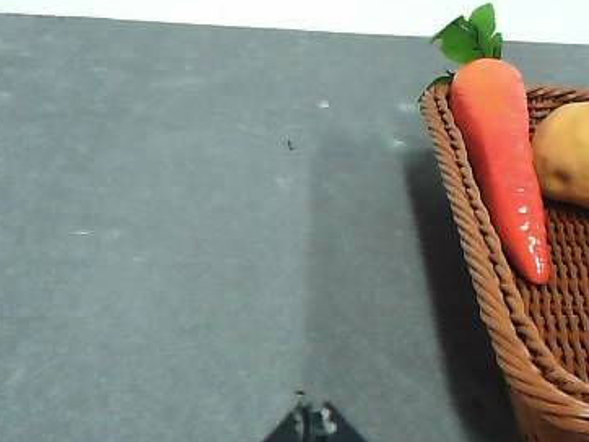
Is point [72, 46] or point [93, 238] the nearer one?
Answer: point [93, 238]
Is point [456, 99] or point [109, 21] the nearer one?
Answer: point [456, 99]
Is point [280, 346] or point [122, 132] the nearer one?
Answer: point [280, 346]
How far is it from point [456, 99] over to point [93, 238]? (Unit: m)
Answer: 0.207
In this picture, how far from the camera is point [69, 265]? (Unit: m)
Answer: 0.359
